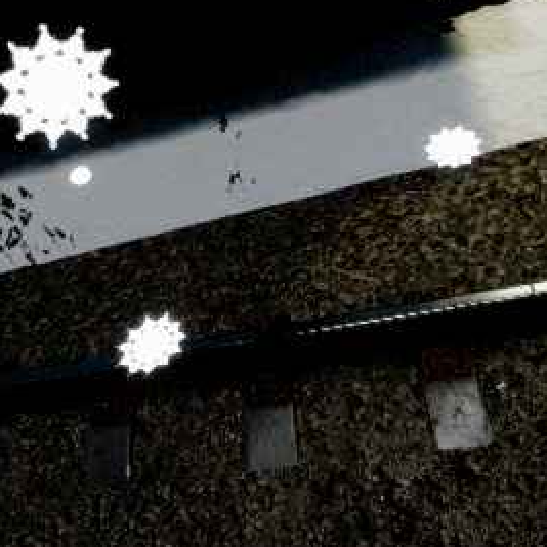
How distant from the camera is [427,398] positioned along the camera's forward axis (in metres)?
2.60

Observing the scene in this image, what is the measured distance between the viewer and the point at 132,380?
9.59 ft

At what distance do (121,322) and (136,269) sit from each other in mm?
422

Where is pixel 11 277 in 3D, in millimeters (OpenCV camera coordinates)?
(-1623, 20, 3880)

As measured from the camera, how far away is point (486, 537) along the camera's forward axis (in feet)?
7.47

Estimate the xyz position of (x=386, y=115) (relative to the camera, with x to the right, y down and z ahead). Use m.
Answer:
(0.62, -0.91, 3.80)

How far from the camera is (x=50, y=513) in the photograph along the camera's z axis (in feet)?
8.88

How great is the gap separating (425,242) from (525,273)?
47 cm

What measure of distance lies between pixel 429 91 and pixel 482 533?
2468 mm

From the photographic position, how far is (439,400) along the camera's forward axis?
2583 mm

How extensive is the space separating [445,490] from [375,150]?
6.42 feet

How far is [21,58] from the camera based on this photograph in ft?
1.71

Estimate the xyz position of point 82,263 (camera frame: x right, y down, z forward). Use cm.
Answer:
(-115, -7, 379)

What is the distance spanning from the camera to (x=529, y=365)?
2618 mm

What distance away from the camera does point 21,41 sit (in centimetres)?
385

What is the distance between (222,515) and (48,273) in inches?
76.8

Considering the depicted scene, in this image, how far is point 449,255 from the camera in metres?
3.06

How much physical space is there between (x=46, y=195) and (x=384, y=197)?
2.18 meters
